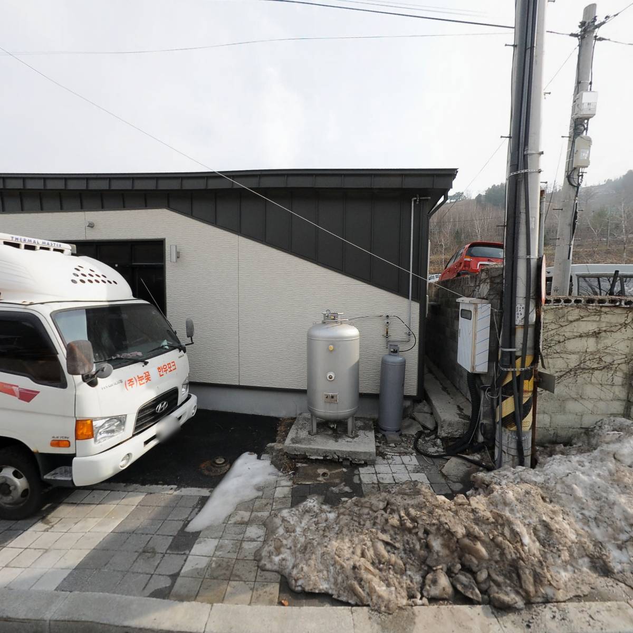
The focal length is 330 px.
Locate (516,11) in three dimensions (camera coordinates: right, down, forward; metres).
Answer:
(2.08, -3.17, 3.41)

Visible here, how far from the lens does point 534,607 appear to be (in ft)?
7.50

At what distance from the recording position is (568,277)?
7004 millimetres

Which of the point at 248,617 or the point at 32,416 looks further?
the point at 32,416

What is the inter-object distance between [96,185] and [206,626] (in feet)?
21.5

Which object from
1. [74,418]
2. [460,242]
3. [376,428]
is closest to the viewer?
[74,418]

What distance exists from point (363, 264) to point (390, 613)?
4.31 m

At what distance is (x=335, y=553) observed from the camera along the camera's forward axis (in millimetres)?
2607

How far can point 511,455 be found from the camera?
12.1 feet

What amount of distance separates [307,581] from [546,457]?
322cm

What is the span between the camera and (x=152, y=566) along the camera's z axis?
265 cm

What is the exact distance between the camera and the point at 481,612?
2.26m

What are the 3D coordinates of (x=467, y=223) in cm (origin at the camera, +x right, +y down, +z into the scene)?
(2017, -1243, 4381)

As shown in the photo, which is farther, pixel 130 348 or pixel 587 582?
pixel 130 348

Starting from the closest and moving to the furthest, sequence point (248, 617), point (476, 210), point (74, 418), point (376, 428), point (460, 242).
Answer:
point (248, 617) → point (74, 418) → point (376, 428) → point (460, 242) → point (476, 210)

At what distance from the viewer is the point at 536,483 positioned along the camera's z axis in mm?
3162

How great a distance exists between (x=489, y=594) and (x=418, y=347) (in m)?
3.37

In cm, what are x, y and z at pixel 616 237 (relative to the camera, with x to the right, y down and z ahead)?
(3426, -907, 3750)

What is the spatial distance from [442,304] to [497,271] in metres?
2.90

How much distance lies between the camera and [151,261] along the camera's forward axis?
612cm

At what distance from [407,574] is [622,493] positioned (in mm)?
2061

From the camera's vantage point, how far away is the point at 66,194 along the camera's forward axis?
6133 millimetres
